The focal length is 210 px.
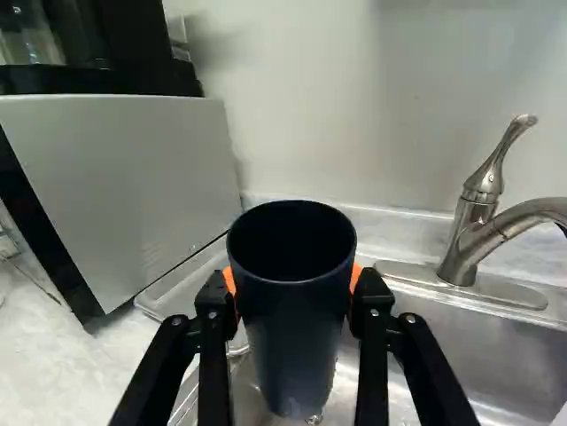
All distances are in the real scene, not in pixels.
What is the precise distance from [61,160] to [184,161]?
0.574 feet

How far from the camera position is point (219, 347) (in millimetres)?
105

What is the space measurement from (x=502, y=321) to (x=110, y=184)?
614 mm

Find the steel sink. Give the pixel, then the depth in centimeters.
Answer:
(469, 356), 35.1 centimeters

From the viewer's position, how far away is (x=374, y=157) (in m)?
0.445

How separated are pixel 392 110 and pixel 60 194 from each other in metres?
0.523

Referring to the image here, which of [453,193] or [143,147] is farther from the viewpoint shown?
[453,193]

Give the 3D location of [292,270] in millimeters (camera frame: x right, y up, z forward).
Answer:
(1, -41, 177)

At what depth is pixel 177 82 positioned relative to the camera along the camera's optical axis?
396 mm

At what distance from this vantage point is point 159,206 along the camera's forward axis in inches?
14.52

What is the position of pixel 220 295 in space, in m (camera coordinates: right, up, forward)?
(-0.042, -0.044, 0.124)

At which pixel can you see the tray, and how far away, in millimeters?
(190,276), 438 millimeters

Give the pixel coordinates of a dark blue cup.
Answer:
[292, 341]

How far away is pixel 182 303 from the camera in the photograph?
14.66 inches

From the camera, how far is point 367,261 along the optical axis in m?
0.445

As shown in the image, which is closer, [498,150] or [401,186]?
[498,150]

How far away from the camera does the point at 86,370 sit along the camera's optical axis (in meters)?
0.270

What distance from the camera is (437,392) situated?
0.274 ft

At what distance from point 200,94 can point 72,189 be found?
0.309 m
